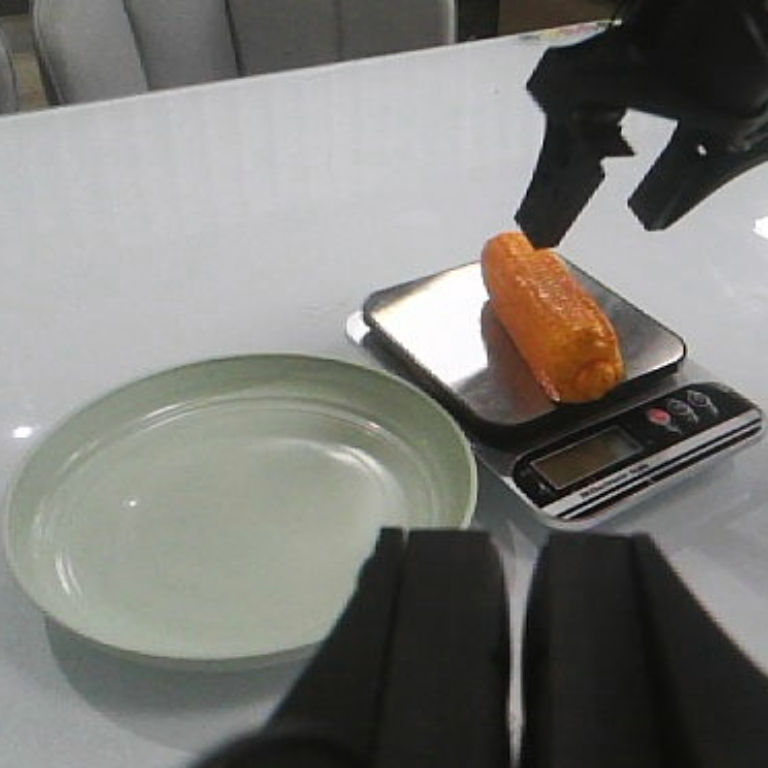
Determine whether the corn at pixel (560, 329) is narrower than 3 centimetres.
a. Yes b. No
b

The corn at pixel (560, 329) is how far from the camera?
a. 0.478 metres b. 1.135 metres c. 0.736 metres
a

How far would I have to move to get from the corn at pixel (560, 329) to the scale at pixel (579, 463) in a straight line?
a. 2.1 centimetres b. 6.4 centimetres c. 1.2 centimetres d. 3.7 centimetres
b

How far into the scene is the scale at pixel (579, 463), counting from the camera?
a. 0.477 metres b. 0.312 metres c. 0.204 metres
a

